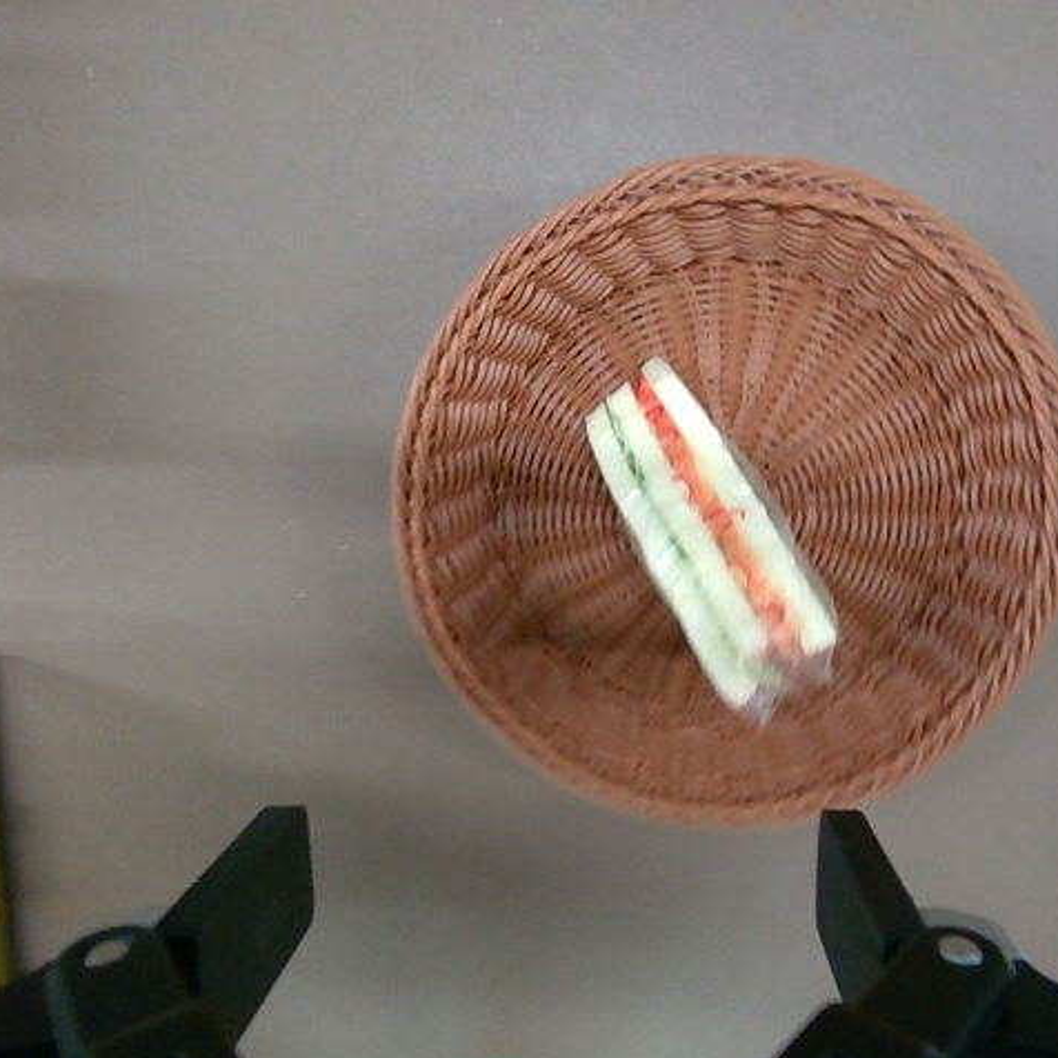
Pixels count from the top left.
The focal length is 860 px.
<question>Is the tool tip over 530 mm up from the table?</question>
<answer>no</answer>
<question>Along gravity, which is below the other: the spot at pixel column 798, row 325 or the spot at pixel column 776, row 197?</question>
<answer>the spot at pixel column 798, row 325</answer>
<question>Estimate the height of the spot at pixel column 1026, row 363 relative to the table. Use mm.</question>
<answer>62 mm</answer>
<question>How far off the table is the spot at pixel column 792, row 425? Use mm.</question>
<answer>19 mm</answer>
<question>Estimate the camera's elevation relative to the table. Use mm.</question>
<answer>413 mm</answer>
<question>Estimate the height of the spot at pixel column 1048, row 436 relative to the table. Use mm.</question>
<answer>60 mm</answer>
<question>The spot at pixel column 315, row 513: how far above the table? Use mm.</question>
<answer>0 mm</answer>
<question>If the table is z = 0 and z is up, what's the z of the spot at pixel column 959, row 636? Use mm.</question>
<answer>35 mm</answer>
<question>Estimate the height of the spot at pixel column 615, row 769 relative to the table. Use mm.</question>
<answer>45 mm</answer>
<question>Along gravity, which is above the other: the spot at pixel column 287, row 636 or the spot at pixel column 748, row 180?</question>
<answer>the spot at pixel column 748, row 180</answer>
